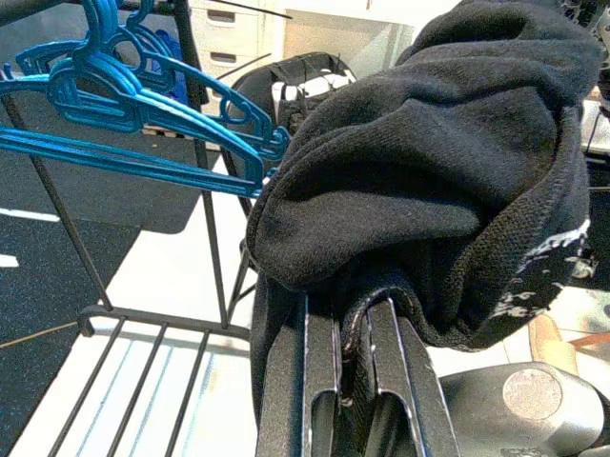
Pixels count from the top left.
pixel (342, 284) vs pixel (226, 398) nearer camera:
Pixel (342, 284)
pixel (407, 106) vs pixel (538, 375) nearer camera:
Pixel (407, 106)
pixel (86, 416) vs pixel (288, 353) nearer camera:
Pixel (288, 353)
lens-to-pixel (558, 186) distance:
8.2 centimetres
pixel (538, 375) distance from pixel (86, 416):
90.2 centimetres
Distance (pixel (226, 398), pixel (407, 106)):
96.7 centimetres
